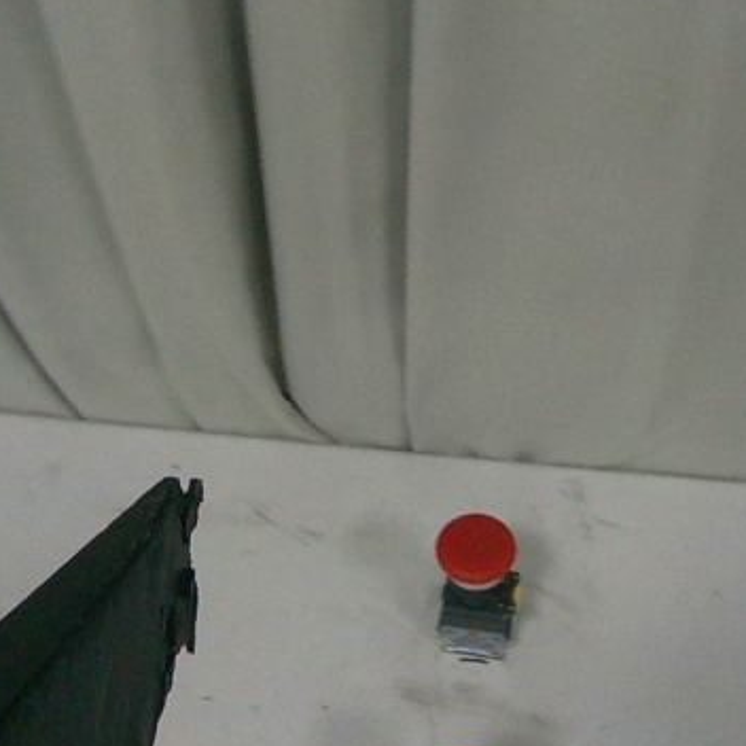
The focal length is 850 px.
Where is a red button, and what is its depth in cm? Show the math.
Position in the image: (473, 547)
Edges: (437, 551), (516, 551)
Size in the image = 516 - 437 = 79 px
Real size ≈ 3.6 cm
Depth = focal length · real size / size in the image = 850 · 3.6 / 79 = 38.7 cm
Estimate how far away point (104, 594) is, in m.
0.078
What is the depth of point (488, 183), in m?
0.369
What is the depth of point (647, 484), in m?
0.503
